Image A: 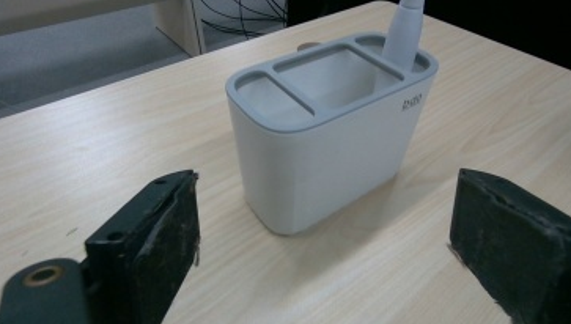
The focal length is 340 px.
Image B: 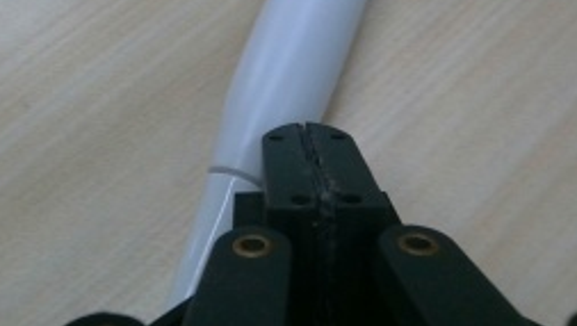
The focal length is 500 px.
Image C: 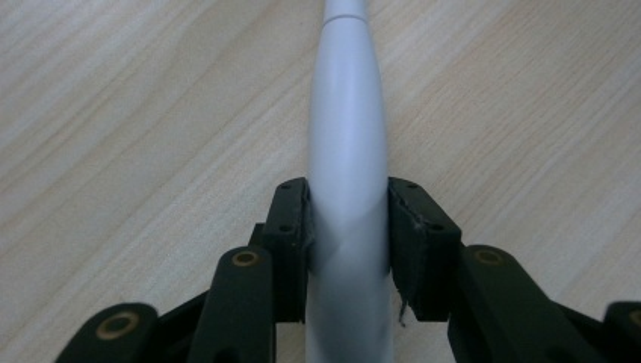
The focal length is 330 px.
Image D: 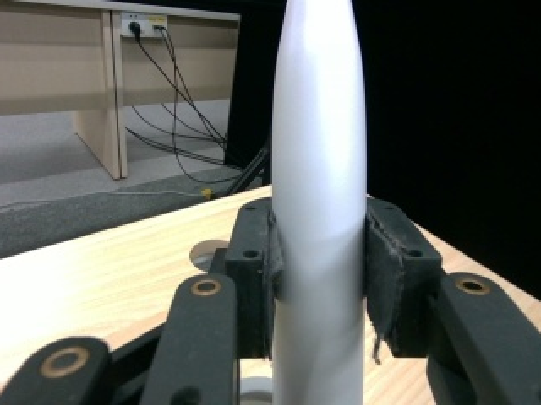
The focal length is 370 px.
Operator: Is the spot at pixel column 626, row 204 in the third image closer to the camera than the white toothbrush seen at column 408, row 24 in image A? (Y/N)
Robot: Y
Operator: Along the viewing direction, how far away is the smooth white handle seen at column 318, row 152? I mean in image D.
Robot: approx. 8.7 centimetres
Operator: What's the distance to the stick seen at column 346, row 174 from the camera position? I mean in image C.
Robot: approx. 8.7 centimetres
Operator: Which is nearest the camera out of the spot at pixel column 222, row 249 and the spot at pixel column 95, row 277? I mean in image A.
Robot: the spot at pixel column 95, row 277
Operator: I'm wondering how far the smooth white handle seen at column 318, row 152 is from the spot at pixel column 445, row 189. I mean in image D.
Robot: approx. 87.0 centimetres
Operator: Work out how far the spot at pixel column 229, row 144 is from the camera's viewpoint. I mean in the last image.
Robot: approx. 155.7 centimetres
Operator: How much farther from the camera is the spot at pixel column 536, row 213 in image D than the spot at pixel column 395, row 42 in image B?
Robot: 58.3 centimetres
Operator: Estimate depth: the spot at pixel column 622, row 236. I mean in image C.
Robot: approx. 11.2 centimetres
